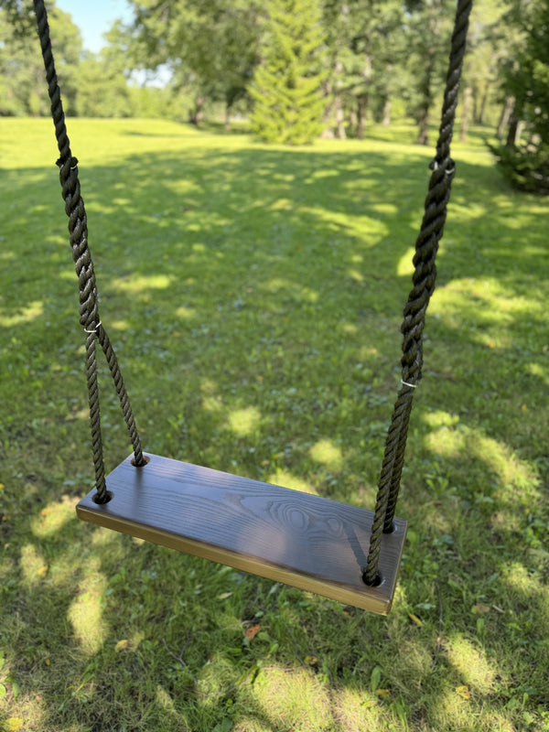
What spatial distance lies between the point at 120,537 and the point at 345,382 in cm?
240

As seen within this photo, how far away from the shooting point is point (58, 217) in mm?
9391

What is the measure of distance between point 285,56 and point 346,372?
1912 cm

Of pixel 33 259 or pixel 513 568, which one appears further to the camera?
pixel 33 259

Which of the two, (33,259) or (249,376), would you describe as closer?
(249,376)

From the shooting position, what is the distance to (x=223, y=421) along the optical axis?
4.00 m

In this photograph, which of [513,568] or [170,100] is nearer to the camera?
[513,568]

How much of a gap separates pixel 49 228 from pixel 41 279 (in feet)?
8.69

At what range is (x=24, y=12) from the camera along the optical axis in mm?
9672

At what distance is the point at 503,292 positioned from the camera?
20.5 ft

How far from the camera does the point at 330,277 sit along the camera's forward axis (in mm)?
6852

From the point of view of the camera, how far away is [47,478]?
3420 millimetres

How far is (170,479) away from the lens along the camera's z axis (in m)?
2.15

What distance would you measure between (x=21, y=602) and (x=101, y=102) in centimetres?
6539

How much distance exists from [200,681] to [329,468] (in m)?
1.63

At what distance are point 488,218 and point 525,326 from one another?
4.79 metres

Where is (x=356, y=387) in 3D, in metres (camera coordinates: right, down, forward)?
(0.76, 0.20, 4.42)

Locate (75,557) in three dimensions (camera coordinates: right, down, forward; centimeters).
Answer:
(-120, 115, 286)

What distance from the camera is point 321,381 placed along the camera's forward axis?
4516mm

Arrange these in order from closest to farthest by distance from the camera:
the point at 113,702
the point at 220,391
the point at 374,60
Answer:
the point at 113,702, the point at 220,391, the point at 374,60

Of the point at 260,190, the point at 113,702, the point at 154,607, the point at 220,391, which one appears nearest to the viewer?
the point at 113,702

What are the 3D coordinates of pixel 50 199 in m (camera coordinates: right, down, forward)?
(-4.98, -3.72, 10.59)

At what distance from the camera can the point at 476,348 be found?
197 inches
